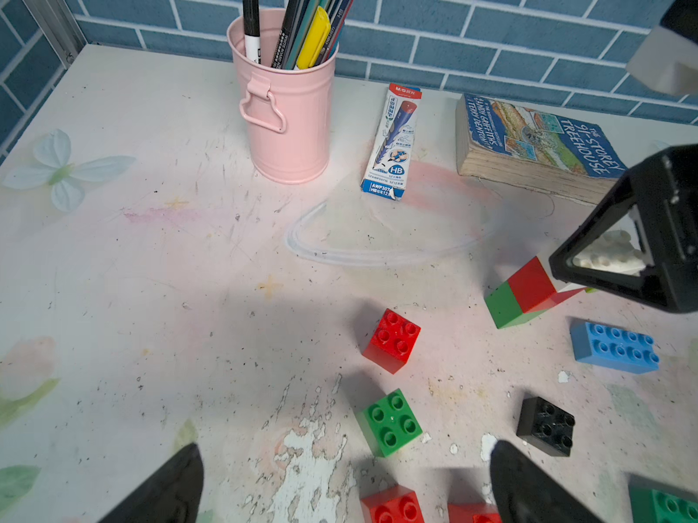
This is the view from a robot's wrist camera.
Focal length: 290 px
Setting something down next to the blue brick near (610,347) but not between the blue brick near (610,347) and the green brick near (388,423), which side of the blue brick near (610,347) should it go, right or left?
Right
If this photo is mirrored horizontally, which side of the blue brick near (610,347) will the red square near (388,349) be on, right or left?
Right
